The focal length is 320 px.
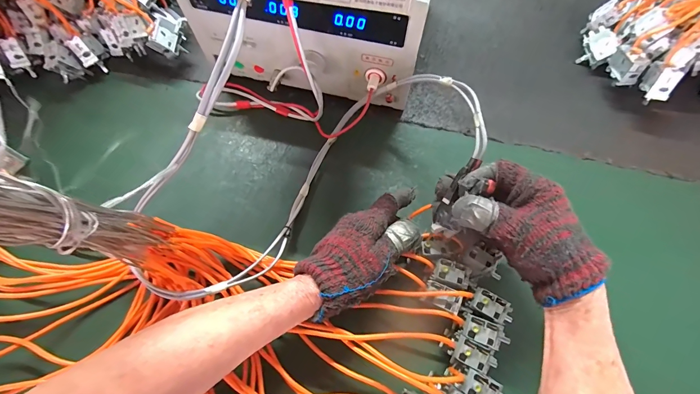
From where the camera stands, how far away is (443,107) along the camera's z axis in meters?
0.500

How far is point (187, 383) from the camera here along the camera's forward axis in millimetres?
243

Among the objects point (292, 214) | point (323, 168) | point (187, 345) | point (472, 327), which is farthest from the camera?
point (323, 168)

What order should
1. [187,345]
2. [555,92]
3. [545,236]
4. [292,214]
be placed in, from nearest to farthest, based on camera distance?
[187,345], [545,236], [292,214], [555,92]

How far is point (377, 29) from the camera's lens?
15.10 inches

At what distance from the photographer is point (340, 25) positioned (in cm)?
39.3

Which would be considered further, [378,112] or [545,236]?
[378,112]

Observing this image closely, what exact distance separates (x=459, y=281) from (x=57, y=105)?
62.6 cm

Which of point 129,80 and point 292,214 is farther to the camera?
point 129,80

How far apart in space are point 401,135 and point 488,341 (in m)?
0.289

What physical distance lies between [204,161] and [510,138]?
447 mm

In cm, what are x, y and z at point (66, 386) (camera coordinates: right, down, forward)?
(-18.5, 12.4, 20.9)

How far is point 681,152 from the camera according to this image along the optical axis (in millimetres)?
466

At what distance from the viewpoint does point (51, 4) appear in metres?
0.502

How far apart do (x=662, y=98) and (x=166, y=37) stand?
718mm

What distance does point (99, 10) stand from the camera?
1.691 ft

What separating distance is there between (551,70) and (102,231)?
2.082 ft

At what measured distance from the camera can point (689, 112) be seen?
0.487 m

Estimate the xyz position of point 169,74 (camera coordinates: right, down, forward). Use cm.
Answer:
(-29.3, -19.8, 51.8)

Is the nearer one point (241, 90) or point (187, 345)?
point (187, 345)

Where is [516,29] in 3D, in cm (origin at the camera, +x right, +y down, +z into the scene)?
(28.8, -28.9, 55.4)

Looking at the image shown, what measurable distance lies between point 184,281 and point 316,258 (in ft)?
0.454

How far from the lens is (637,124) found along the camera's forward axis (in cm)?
48.9
